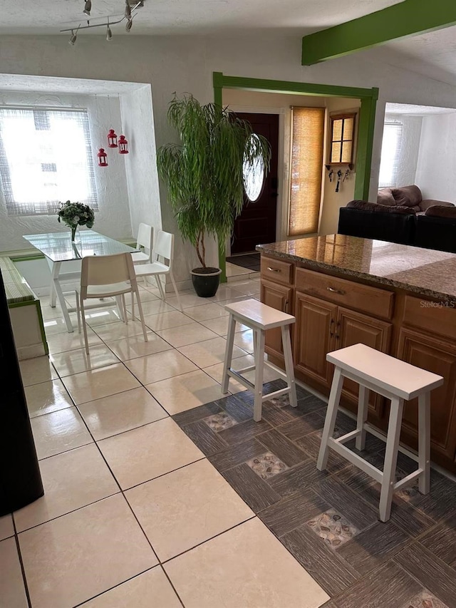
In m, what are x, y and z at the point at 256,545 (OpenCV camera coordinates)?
(0.11, 0.92, 1.58)

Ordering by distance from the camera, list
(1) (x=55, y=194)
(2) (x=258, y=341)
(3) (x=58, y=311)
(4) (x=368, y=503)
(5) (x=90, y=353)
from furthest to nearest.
(1) (x=55, y=194) > (3) (x=58, y=311) > (5) (x=90, y=353) > (2) (x=258, y=341) > (4) (x=368, y=503)

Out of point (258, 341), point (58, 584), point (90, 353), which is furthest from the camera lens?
point (90, 353)

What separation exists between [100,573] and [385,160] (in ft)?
26.2

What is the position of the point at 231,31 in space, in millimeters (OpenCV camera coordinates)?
(32, -2698, 4125)

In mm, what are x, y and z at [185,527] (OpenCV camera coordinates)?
(-170, 897, 1668)

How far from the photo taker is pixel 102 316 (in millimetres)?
4094

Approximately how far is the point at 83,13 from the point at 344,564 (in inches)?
151

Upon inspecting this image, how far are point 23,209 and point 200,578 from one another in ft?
15.0

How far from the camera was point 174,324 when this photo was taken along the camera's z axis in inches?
150

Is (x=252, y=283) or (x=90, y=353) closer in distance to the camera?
(x=90, y=353)

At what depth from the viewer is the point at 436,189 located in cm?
789

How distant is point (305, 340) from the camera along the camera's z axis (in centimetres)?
255

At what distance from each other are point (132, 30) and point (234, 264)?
9.93 feet

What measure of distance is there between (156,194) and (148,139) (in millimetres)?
589

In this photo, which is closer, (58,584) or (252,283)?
(58,584)

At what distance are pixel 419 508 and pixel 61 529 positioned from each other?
4.84 ft

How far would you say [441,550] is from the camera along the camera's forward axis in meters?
1.55

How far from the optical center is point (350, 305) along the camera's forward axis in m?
2.17

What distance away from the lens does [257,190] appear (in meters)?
6.39

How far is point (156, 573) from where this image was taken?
4.87ft

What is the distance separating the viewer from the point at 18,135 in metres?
4.66

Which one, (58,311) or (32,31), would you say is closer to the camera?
(32,31)
